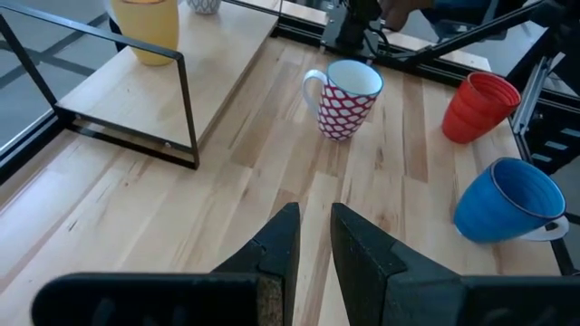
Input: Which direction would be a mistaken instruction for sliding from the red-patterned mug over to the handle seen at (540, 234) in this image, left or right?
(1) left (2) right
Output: 1
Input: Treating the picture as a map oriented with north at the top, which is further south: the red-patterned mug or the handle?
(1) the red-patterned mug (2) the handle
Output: 2
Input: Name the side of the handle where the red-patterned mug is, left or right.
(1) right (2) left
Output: 2
